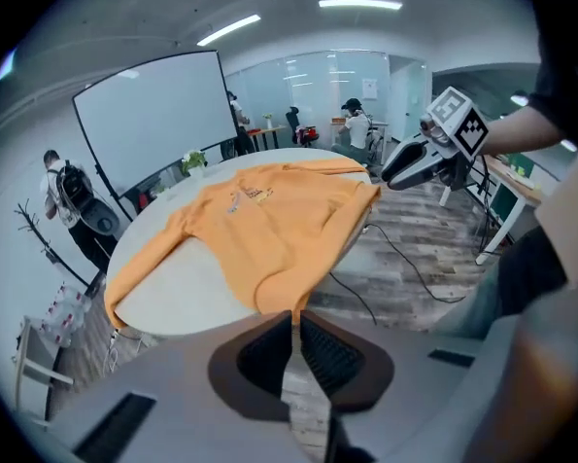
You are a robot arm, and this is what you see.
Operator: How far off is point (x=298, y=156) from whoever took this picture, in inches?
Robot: 25.2 inches
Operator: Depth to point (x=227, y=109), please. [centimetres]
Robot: 109.1 centimetres
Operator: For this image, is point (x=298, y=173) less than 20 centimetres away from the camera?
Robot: no
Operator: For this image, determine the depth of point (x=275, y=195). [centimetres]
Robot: 34.1 centimetres
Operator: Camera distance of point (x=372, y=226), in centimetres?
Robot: 124.7 centimetres
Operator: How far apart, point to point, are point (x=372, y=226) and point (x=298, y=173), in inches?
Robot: 45.2 inches
